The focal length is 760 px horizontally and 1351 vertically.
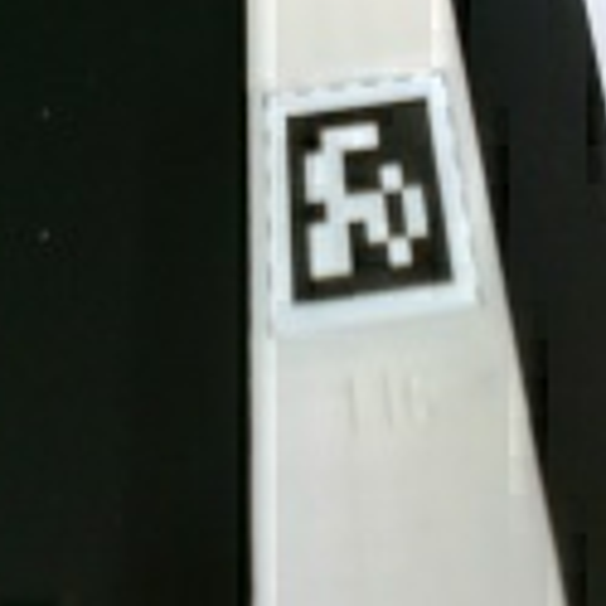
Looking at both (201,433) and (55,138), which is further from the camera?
(55,138)

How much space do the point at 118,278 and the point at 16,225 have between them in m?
0.022

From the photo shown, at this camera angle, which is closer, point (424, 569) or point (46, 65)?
point (424, 569)

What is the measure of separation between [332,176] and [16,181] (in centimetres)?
7.6

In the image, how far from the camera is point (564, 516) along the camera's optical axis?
0.113 m

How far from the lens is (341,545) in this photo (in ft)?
0.259

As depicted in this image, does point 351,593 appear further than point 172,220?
No

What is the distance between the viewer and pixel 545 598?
75 mm

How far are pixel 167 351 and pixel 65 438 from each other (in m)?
0.018

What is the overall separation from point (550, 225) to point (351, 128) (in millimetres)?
49

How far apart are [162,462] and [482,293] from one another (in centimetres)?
5.5

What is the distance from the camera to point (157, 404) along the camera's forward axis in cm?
12.6

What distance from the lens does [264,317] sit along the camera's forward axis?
9.2cm

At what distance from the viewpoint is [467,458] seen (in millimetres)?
82

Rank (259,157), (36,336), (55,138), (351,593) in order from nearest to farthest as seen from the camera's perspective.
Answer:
(351,593)
(259,157)
(36,336)
(55,138)

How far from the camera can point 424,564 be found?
0.253 feet

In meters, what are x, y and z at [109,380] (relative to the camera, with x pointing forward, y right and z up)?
(0.128, -0.032, -0.007)

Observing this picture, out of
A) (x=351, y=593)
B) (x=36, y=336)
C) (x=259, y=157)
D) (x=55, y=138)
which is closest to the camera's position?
(x=351, y=593)

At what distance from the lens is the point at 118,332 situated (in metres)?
0.132

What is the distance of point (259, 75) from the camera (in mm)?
108

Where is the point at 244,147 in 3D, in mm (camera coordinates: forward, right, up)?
(148, -11, 17)

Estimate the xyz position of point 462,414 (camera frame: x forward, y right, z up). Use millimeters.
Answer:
(84, 18, -7)
